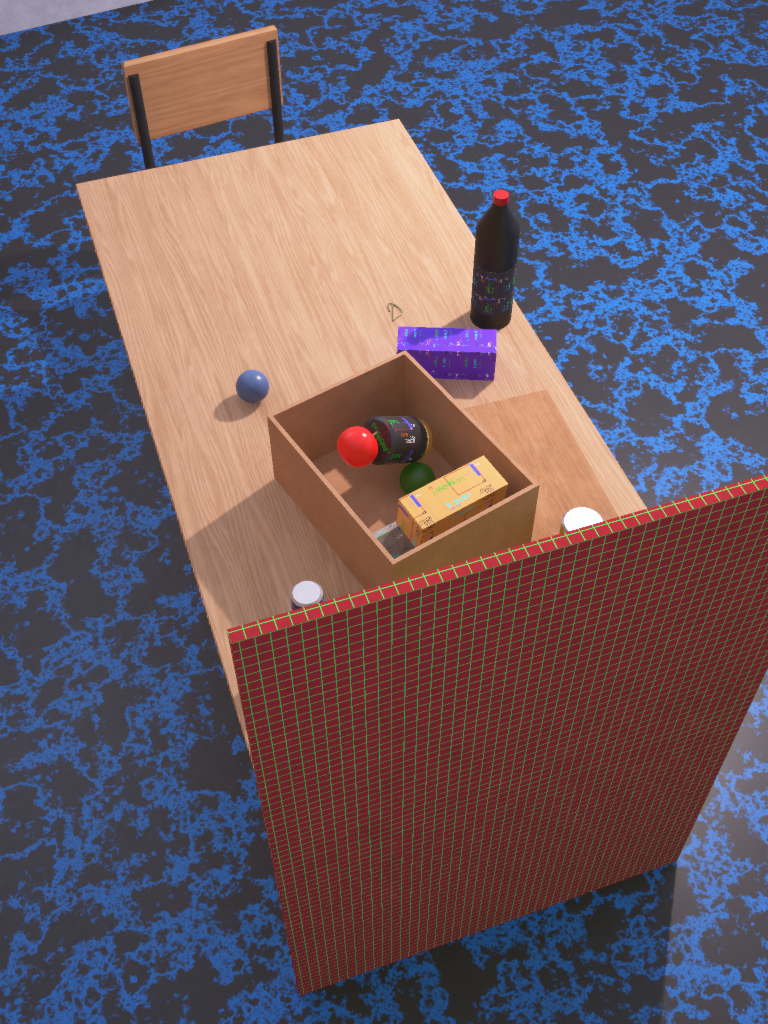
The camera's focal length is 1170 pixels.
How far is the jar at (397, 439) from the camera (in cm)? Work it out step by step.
Physical span ≈ 8.4 cm
Endpoints: (397, 416), (397, 463)
Span in pixels = 463 − 416 = 47 px
Depth = focal length × physical span ÷ span in pixels = 1170 × 8.4 ÷ 47 = 209.1 cm
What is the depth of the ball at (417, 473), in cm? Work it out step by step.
Physical span ≈ 6.2 cm
Endpoints: (400, 483), (430, 467)
Span in pixels = √((430 − 400)² + (483 − 467)²) = 34 px
Depth = focal length × physical span ÷ span in pixels = 1170 × 6.2 ÷ 34 = 213.4 cm
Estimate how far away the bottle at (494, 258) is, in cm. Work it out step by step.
Physical span ≈ 8.4 cm
Endpoints: (474, 257), (516, 261)
Span in pixels = √((516 − 474)² + (261 − 257)²) = 42 px
Depth = focal length × physical span ÷ span in pixels = 1170 × 8.4 ÷ 42 = 234.0 cm
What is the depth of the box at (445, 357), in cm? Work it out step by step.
Physical span ≈ 10.0 cm
Endpoints: (445, 378), (447, 328)
Span in pixels = √((447 − 445)² + (378 − 328)²) = 50 px
Depth = focal length × physical span ÷ span in pixels = 1170 × 10.0 ÷ 50 = 234.0 cm
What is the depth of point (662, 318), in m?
3.617
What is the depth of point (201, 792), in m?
2.626
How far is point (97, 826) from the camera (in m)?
2.576
